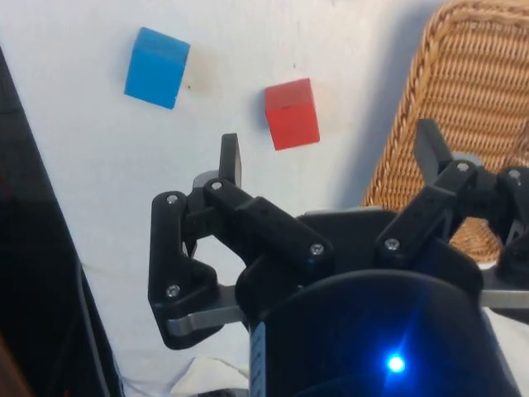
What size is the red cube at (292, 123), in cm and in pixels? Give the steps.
Physical span ≈ 6.7 cm
Edges: (285, 83), (297, 146)
Span in pixels = √((297 - 285)² + (146 - 83)²) = 64 px
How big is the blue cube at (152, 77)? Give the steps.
Physical span ≈ 6.6 cm
Edges: (146, 101), (165, 36)
Span in pixels = √((165 - 146)² + (101 - 36)²) = 68 px
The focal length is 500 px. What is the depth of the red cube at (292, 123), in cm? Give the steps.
Depth = focal length × physical span / span in pixels = 500 × 6.7 / 64 = 52.3 cm
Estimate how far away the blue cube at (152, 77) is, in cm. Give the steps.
Depth = focal length × physical span / span in pixels = 500 × 6.6 / 68 = 48.5 cm
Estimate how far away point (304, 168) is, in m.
0.603
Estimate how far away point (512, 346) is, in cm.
81.6
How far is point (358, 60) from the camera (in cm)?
51.7
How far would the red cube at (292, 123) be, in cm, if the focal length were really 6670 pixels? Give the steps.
Depth = focal length × physical span / span in pixels = 6670 × 6.7 / 64 = 698.3 cm
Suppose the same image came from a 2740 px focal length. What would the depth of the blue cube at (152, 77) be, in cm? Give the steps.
Depth = focal length × physical span / span in pixels = 2740 × 6.6 / 68 = 265.9 cm
